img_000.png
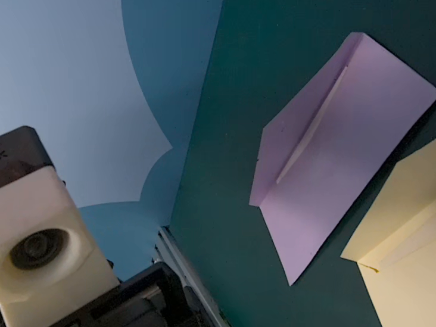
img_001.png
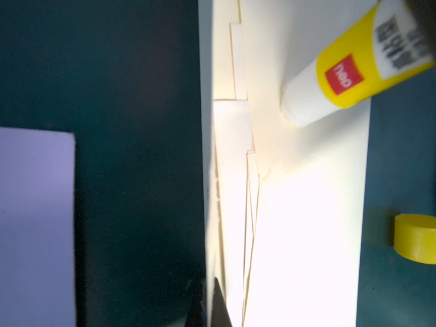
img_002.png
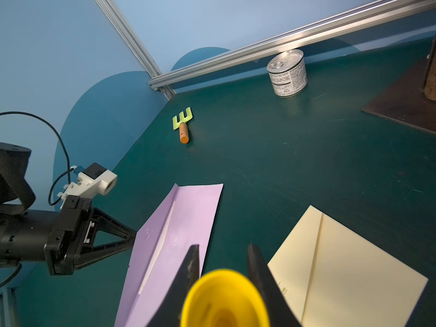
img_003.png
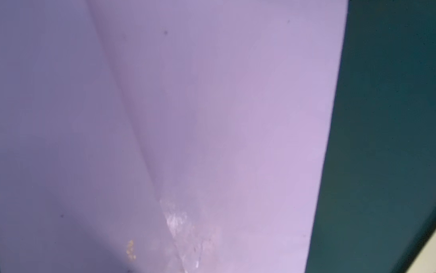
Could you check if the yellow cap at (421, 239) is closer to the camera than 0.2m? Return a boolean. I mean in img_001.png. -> true
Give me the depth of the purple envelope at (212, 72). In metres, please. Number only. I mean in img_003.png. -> 0.081
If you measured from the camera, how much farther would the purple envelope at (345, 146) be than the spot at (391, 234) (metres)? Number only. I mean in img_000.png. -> 0.064
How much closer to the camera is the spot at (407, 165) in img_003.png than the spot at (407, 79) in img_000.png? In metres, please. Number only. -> 0.224
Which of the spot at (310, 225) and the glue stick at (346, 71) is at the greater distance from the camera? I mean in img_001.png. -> spot at (310, 225)
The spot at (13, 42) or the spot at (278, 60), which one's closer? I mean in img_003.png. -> spot at (13, 42)
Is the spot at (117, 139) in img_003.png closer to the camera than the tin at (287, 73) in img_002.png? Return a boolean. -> true
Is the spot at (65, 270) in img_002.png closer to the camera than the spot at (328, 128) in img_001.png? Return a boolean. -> false
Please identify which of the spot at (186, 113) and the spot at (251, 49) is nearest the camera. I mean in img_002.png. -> spot at (251, 49)
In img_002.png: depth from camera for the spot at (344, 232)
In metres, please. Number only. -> 0.219
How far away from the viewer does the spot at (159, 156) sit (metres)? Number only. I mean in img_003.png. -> 0.076
